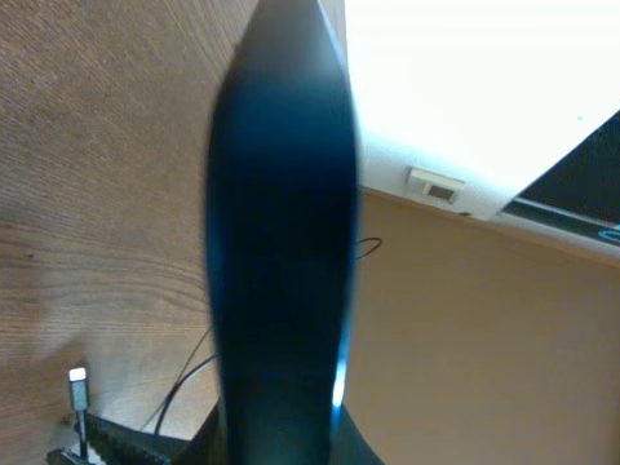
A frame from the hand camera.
- How far from the camera would you say the surface at <125, 320> is?
A. 5 inches
B. 3 inches
C. 11 inches
- C
- Can you estimate how far the surface at <437, 367> is from the surface at <75, 407>?
A. 56 inches
B. 23 inches
C. 36 inches
D. 89 inches
- C
- Work out how far the surface at <406, 22> is from the camera's viewpoint.
A. 21 inches
B. 15 inches
C. 30 inches
- A
- Distance from the surface at <125, 320> to the surface at <430, 115>?
A. 15 inches
B. 10 inches
C. 6 inches
D. 25 inches
- D
- I'd like to know how much farther the surface at <437, 367> is than the surface at <75, 407> from where the camera is.
A. 20 inches
B. 30 inches
- B
- Looking at this photo, is the surface at <430, 115> farther from the camera than the surface at <91, 407>?
A. No
B. Yes
- B
